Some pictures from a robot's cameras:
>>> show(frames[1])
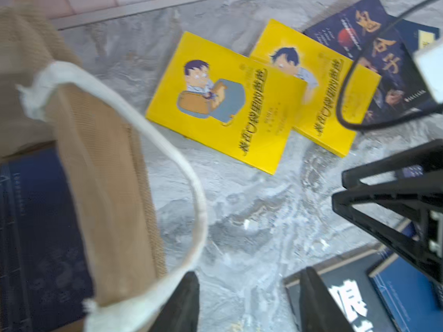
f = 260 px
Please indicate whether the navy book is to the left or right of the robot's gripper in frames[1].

Left.

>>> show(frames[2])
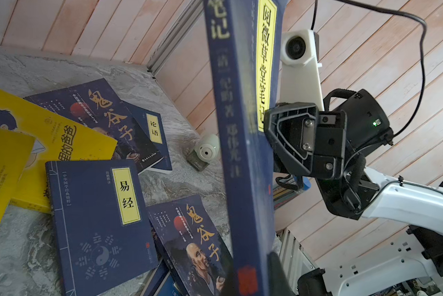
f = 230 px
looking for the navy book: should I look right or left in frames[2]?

Left.

